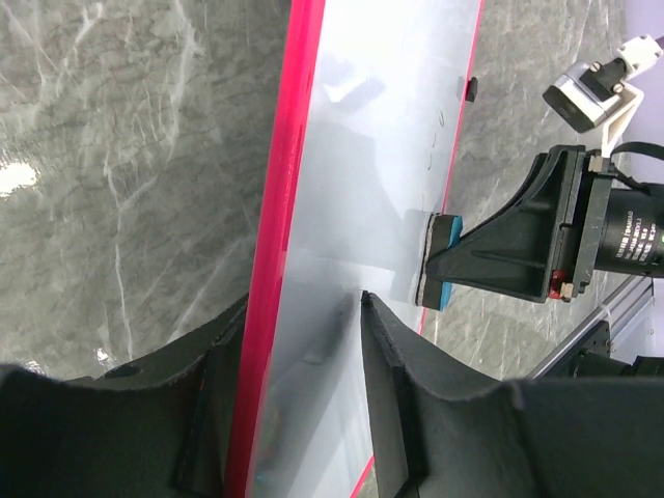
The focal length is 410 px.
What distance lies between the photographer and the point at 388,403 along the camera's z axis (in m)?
0.07

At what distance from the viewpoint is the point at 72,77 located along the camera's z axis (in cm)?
22.1

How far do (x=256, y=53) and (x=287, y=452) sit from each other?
9.96 inches

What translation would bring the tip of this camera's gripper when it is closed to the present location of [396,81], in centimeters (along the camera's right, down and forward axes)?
(3.1, -8.3, 0.6)

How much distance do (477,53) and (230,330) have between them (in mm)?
410

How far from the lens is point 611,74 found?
0.812 ft

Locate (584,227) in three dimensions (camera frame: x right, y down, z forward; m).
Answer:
(0.154, -0.014, 0.244)

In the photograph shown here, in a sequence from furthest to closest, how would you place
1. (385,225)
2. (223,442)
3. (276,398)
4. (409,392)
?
(385,225) > (276,398) > (223,442) > (409,392)

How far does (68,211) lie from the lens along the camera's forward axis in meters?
0.23

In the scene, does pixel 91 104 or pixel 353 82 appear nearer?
pixel 353 82

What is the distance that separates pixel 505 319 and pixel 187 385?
481 mm

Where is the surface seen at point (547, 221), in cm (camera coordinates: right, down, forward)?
(13.9, -1.9, 25.9)

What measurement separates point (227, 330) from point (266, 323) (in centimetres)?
1.5

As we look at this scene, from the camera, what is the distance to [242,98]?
0.905 ft

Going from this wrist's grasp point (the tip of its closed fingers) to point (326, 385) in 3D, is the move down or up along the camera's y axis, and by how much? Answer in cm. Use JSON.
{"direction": "down", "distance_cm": 3.1}

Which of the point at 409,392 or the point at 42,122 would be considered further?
the point at 42,122

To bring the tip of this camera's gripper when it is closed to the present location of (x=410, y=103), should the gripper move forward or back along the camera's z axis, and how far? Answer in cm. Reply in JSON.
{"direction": "forward", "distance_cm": 2.8}

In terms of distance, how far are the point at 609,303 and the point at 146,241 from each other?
68.9 centimetres

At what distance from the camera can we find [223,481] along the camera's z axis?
0.09 metres

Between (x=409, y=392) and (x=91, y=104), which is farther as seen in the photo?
(x=91, y=104)

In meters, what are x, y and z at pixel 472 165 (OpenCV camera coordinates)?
(0.147, -0.089, 0.418)

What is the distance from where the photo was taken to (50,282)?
0.743ft

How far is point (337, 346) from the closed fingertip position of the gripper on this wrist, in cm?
1.9

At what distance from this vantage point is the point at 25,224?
0.22m

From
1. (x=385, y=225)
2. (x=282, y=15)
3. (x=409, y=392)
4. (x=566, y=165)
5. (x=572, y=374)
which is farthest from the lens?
(x=572, y=374)

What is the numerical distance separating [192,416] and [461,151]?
39.3 cm

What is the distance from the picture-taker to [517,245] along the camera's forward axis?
26.8 centimetres
